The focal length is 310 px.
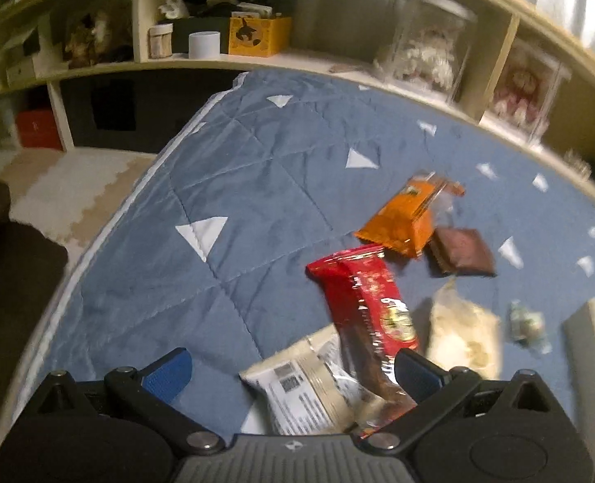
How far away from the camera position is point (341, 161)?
314mm

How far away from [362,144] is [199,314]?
267 mm

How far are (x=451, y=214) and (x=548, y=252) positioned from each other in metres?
0.175

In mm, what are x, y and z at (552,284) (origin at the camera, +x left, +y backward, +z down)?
(-312, -277, 40)

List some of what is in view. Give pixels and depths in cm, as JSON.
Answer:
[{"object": "blue quilt", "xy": [219, 243], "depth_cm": 21.9}, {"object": "white barcode packet", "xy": [298, 394], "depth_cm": 14.1}, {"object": "red packet", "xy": [368, 307], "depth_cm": 18.5}, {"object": "shelf", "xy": [252, 62], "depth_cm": 52.1}, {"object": "orange packet", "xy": [401, 222], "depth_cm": 23.9}, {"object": "brown packet", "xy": [461, 255], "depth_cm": 25.6}]

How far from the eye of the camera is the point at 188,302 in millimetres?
186

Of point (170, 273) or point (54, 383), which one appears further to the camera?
point (170, 273)

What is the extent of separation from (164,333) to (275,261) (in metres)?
0.092

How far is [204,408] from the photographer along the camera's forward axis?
145mm

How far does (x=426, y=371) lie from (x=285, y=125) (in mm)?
310

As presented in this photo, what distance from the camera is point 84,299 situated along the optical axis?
18.0cm

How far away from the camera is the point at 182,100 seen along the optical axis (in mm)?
597

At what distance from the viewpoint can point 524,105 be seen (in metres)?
0.464

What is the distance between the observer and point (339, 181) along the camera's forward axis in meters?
0.291

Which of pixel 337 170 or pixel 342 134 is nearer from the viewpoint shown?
pixel 337 170

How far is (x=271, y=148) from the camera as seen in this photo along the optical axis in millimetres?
309

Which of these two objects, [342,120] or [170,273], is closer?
[170,273]

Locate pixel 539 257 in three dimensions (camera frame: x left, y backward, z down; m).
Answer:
(-0.305, -0.299, 0.008)
